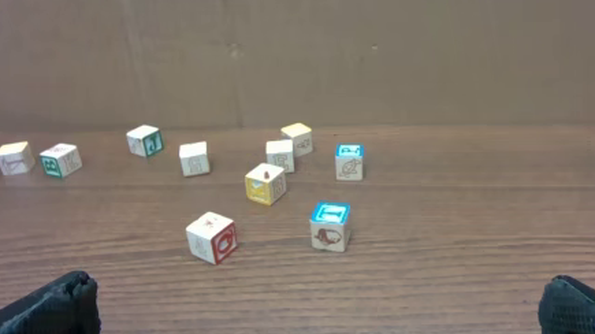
Input: Determine whether the wooden cube located at 211,232 is wider than 74 millimetres.
(A) No
(B) Yes
Output: (A) No
Input: Could you figure out which of the wooden cube located at 211,232 and the green-faced cube located at 144,137 is farther away?
(A) the green-faced cube
(B) the wooden cube
Output: (A) the green-faced cube
Input: I'd like to know the distance between the green-faced cube located at 144,137 and the wooden cube located at 211,232.
(A) 246 millimetres
(B) 594 millimetres
(C) 382 millimetres
Output: (A) 246 millimetres
